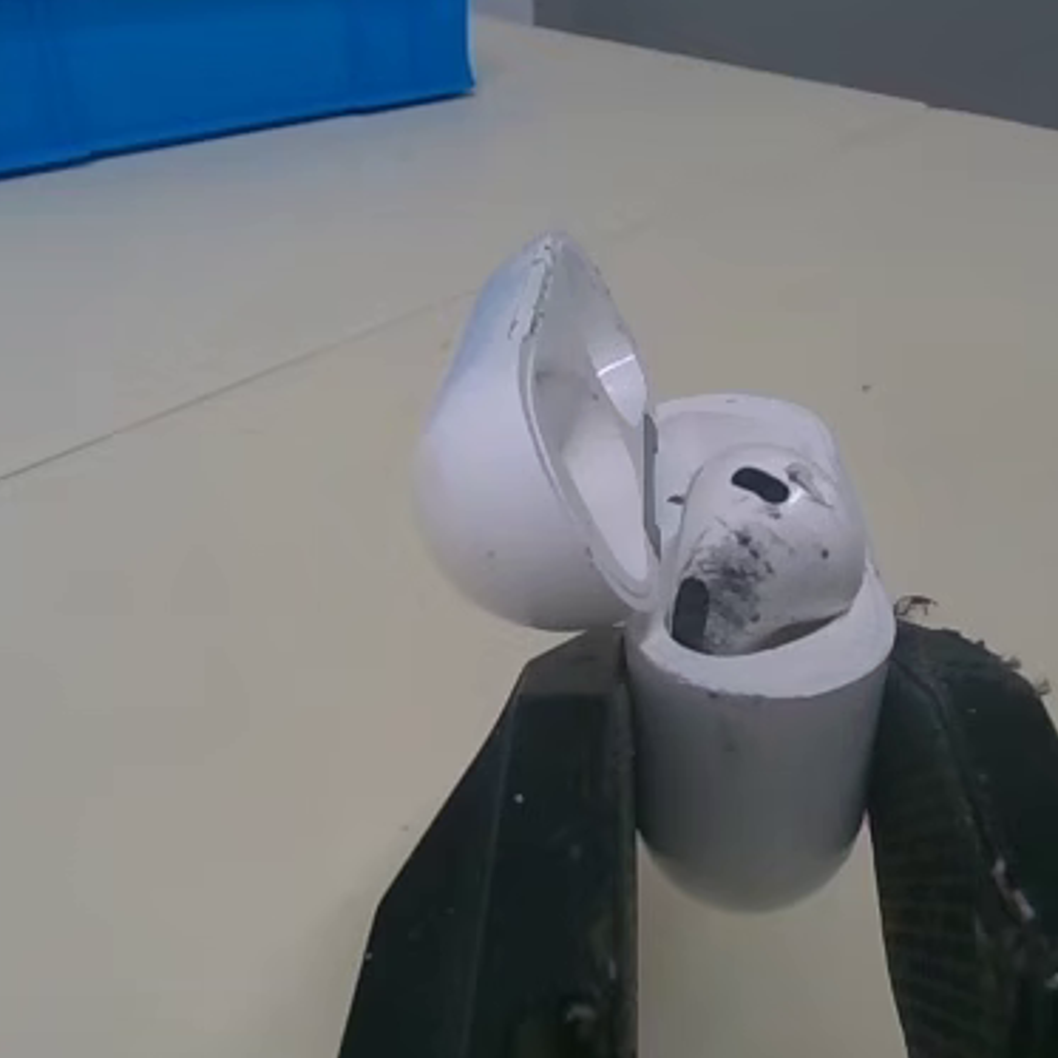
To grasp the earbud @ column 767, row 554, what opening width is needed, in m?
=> Around 0.013 metres.
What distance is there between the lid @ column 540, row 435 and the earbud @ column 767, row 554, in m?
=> Around 0.017 metres.
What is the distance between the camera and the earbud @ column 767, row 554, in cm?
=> Around 7.6 centimetres.
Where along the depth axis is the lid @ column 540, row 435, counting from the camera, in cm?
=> Around 7.6 centimetres.
